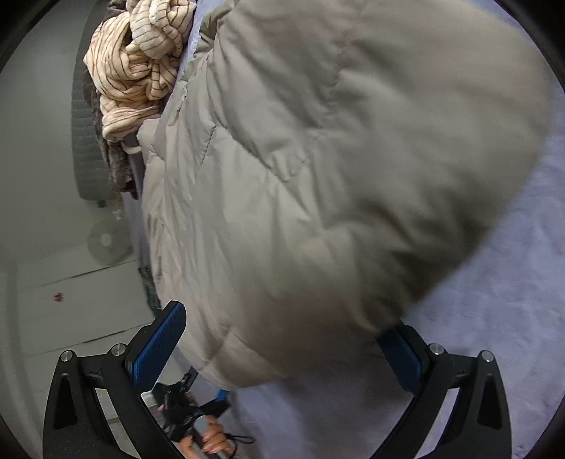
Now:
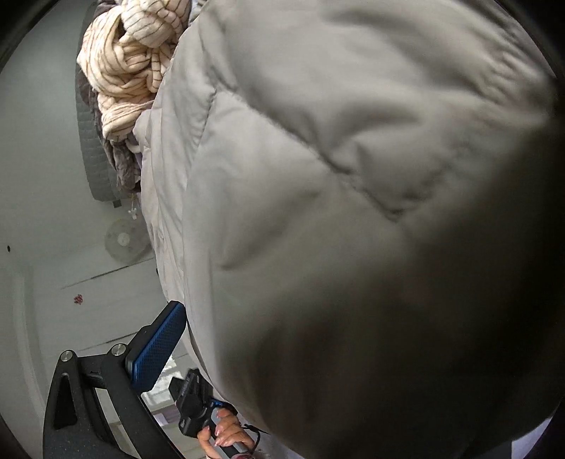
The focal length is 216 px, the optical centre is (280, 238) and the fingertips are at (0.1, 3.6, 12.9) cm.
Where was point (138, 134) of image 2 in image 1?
[142, 139]
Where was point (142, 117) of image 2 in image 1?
[146, 125]
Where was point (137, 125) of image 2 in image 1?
[141, 132]
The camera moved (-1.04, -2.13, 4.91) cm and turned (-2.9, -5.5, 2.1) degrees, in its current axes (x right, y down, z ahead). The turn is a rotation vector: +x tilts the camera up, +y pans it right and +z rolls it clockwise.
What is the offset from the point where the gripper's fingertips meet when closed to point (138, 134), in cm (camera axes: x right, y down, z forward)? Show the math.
Same point in image 1: (142, 139)
Lens distortion: too large to triangulate
Estimated depth ≈ 16.6 cm
Right of the camera ≈ -14.5 cm
Down from the camera ≈ -10.7 cm
From the fingertips = (right, down, depth) − fingertips = (-14.5, -10.7, 16.6) − (0.1, 3.6, 12.9) = (-14.6, -14.3, 3.7) cm
Between the fingers? no
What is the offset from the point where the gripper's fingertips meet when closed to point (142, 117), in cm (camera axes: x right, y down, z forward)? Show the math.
Same point in image 1: (146, 125)
Lens distortion: too large to triangulate
Estimated depth ≈ 16.9 cm
Right of the camera ≈ -14.9 cm
Down from the camera ≈ -13.1 cm
From the fingertips = (right, down, depth) − fingertips = (-14.9, -13.1, 16.9) − (0.1, 3.6, 12.9) = (-15.0, -16.7, 4.0) cm
Between the fingers? no
